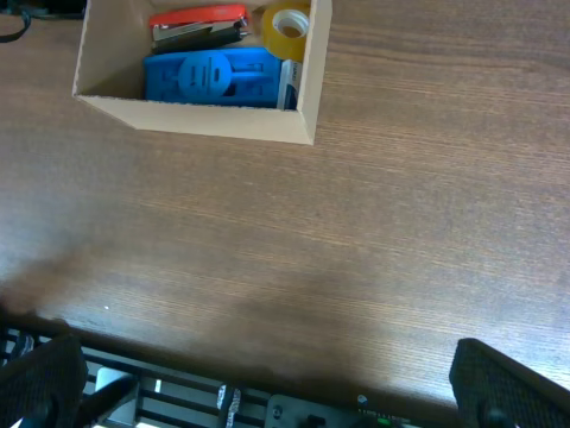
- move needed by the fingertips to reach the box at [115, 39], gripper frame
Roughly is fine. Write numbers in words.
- Left: fifteen centimetres, up: seven centimetres, forward: thirty-two centimetres.
